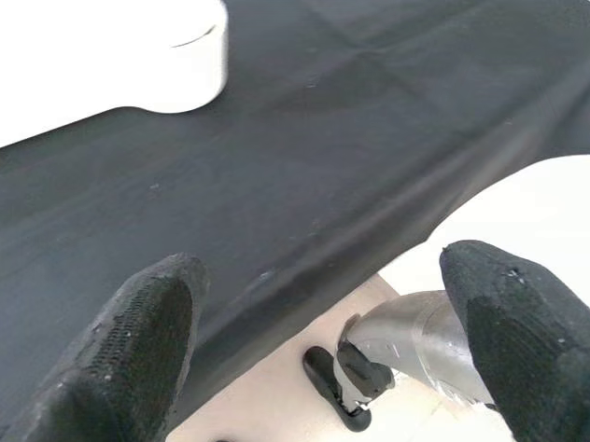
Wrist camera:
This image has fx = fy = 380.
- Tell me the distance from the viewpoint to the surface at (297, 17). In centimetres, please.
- ~31.2cm.
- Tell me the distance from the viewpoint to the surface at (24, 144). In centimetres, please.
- ~22.7cm.
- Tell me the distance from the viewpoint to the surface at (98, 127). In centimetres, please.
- ~23.9cm.
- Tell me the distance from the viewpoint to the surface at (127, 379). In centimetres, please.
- ~6.1cm.
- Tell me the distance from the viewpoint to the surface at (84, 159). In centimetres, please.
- ~22.7cm.
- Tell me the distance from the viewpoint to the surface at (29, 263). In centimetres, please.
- ~19.7cm.
